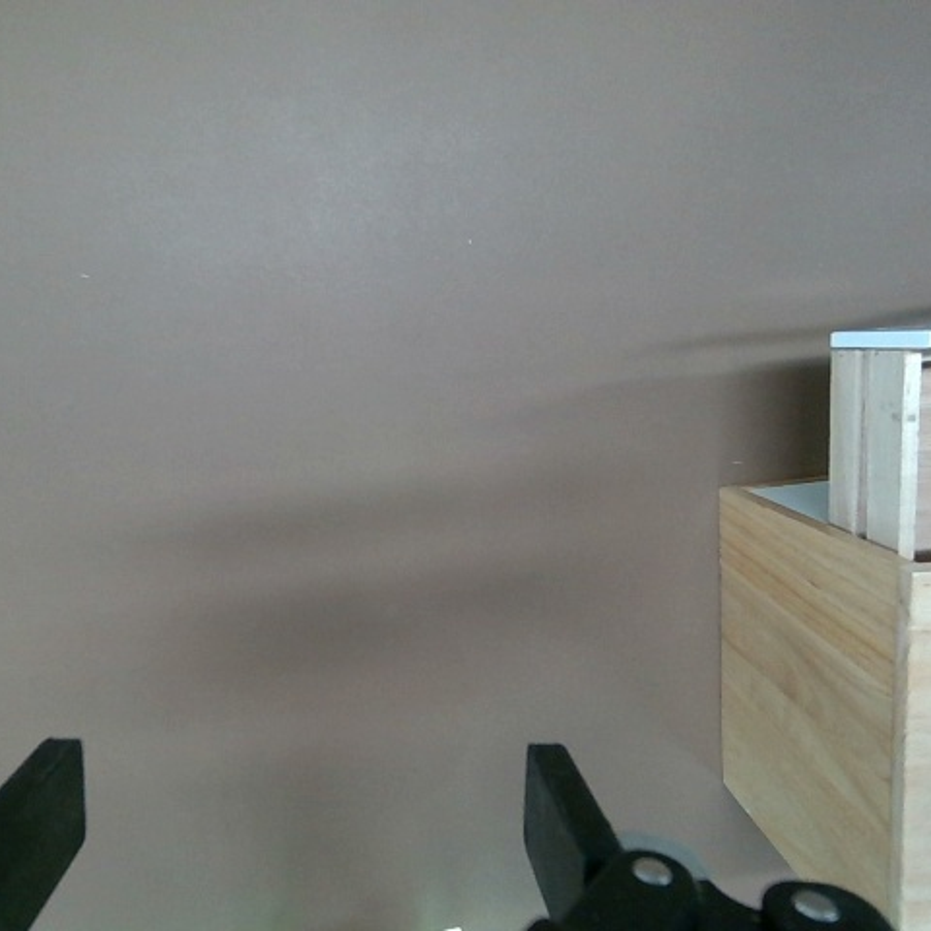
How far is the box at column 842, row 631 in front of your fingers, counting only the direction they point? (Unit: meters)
Roughly 0.268 m ahead of the tips.
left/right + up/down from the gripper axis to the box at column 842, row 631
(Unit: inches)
Move 11.6 in right and 2.1 in down.
